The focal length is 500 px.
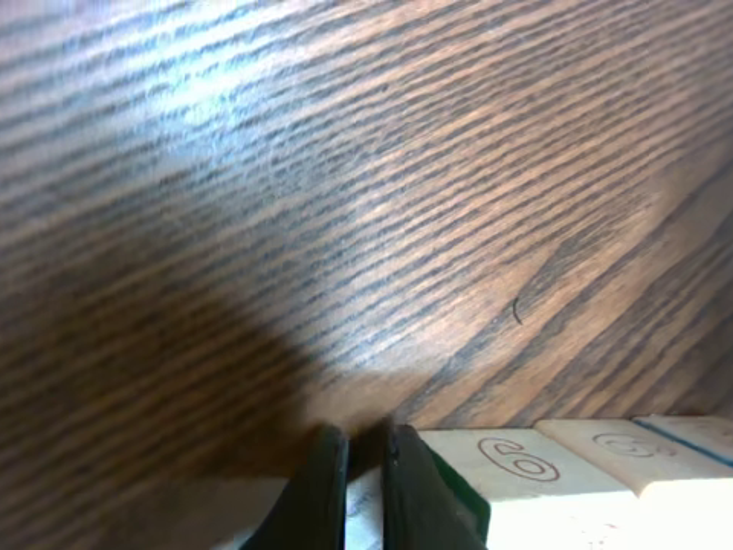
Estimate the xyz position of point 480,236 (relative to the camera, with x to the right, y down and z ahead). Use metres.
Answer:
(0.024, -0.008, 0.104)

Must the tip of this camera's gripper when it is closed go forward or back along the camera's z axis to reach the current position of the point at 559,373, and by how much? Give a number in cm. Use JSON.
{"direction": "forward", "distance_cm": 2.1}

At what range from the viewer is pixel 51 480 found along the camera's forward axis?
81 millimetres

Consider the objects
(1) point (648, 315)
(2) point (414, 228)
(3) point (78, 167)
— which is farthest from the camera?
(1) point (648, 315)

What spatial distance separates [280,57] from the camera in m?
0.087

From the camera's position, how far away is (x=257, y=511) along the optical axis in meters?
0.094

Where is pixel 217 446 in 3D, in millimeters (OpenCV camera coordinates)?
(-27, 32, 90)

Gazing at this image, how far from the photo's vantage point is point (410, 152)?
0.318ft

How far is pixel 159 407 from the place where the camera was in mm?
86

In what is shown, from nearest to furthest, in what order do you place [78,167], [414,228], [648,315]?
[78,167]
[414,228]
[648,315]

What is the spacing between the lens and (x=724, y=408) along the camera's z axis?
0.137 meters

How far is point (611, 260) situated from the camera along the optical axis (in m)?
0.117

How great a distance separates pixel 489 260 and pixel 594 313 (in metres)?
0.032

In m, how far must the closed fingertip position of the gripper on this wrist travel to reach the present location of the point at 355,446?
0.005

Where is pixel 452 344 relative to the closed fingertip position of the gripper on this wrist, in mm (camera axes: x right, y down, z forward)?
(21, -19, 10)

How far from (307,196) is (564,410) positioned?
0.079 metres

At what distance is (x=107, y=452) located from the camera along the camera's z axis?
84 mm

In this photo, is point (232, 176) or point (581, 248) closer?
point (232, 176)

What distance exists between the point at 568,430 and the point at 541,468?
0.076 feet

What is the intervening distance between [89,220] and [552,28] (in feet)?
0.321

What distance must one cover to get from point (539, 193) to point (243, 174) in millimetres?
63

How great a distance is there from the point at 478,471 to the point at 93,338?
0.228ft

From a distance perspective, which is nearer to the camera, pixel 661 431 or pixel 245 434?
pixel 245 434

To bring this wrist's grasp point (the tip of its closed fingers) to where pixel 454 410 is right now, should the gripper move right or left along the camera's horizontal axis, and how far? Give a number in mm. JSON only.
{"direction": "right", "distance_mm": 21}

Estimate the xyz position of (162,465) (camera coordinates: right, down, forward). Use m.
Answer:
(-0.036, 0.034, 0.087)

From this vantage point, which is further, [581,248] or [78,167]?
[581,248]

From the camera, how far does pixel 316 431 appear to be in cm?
9.6
